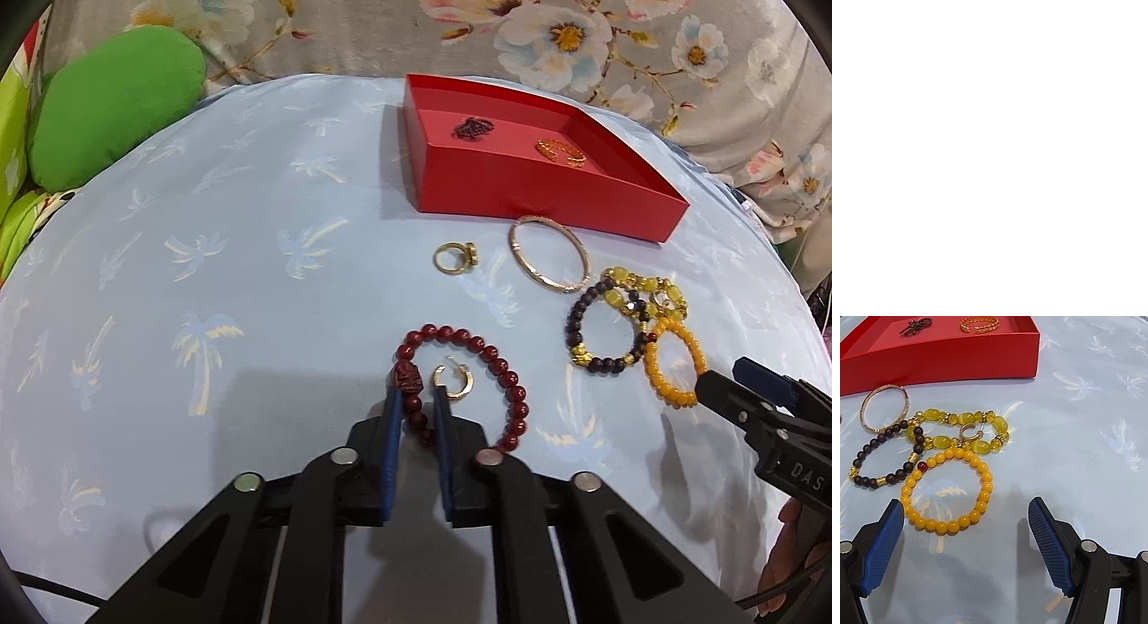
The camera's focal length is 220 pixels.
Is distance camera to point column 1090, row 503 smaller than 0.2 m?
yes
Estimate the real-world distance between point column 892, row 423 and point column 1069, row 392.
roughly 0.169 m
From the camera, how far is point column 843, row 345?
roughly 0.201 m
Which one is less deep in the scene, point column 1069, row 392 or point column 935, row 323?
point column 1069, row 392
